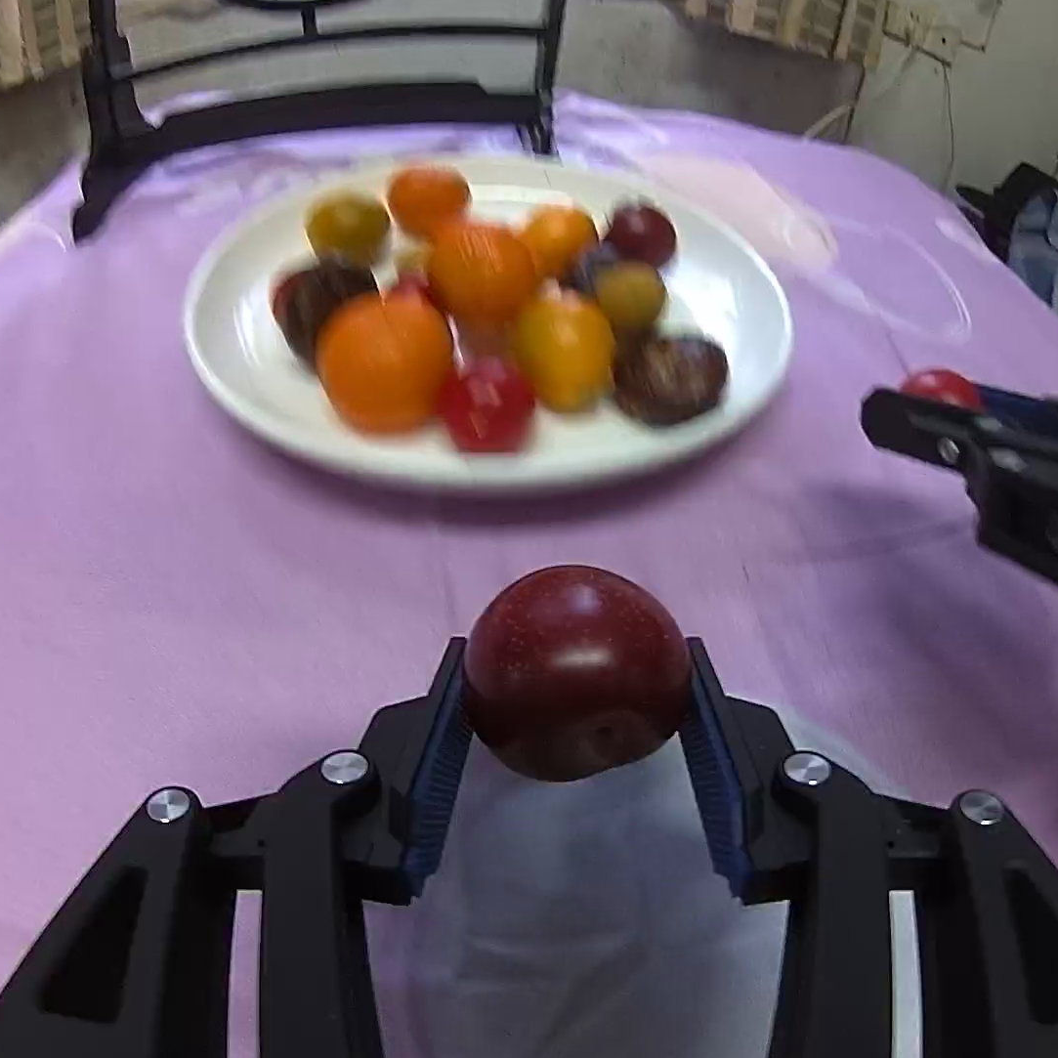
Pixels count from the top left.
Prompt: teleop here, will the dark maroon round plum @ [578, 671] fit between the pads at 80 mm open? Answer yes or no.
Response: Yes

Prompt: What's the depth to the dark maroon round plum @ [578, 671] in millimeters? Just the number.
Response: 91

